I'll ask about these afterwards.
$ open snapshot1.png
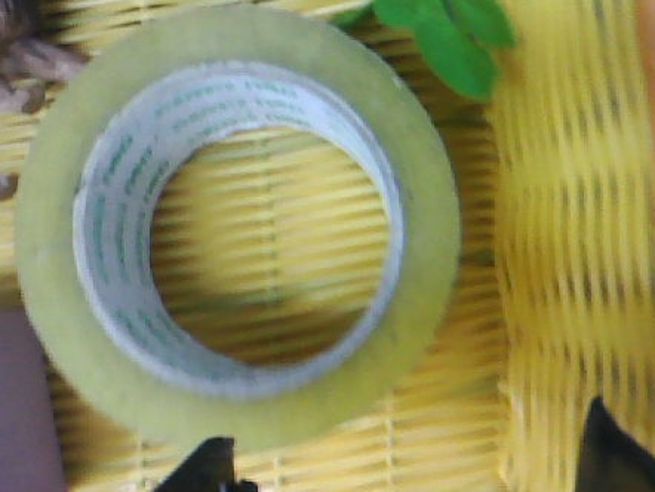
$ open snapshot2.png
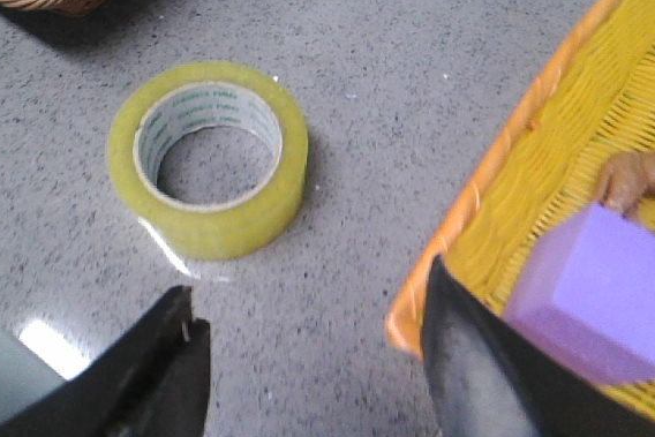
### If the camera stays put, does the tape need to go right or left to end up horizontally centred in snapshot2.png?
right

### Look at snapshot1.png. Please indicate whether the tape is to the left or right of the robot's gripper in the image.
left

